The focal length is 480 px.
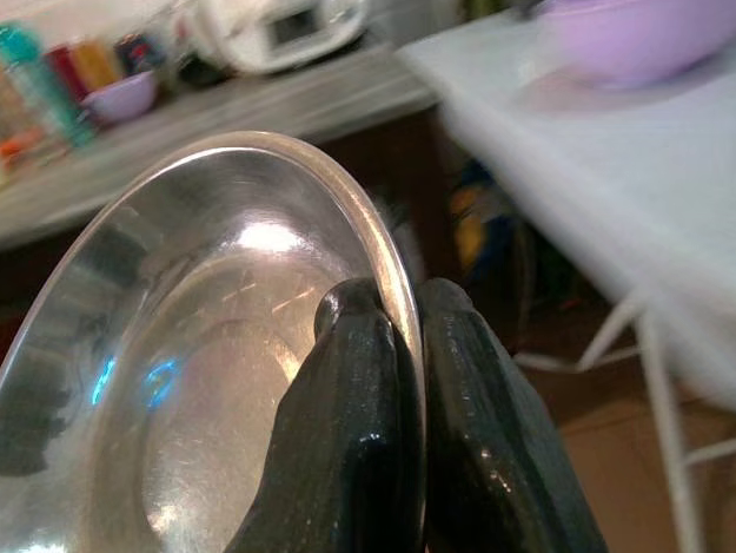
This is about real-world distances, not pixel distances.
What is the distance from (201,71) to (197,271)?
0.925 metres

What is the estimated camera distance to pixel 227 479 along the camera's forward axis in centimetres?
13.2

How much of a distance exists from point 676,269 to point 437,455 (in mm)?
165

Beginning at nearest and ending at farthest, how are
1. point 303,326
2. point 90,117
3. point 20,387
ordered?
point 303,326 < point 20,387 < point 90,117

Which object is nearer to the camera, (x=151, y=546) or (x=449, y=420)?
(x=449, y=420)

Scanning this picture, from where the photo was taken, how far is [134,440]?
0.532 ft

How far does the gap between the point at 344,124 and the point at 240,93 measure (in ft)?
1.219

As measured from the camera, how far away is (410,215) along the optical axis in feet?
1.880

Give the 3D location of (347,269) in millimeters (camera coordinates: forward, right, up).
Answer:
(126, -5, 2)

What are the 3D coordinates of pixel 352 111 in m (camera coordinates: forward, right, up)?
(0.505, -0.016, 0.175)

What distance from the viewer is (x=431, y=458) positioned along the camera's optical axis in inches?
2.60

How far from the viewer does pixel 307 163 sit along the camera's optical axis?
111 mm

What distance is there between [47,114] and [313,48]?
468 millimetres

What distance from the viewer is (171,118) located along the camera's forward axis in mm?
798

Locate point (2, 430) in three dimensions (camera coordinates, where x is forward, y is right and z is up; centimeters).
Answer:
(15.9, -12.1, -5.1)

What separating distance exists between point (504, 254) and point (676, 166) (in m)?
0.680

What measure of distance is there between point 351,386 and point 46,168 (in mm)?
938

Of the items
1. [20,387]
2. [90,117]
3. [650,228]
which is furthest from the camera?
[90,117]

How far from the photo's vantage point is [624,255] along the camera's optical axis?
20.1 centimetres

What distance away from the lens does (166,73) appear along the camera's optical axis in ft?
3.326

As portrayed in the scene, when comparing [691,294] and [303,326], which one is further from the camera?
[691,294]

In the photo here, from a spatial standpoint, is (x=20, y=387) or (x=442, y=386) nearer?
(x=442, y=386)

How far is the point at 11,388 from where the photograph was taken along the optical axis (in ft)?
0.531
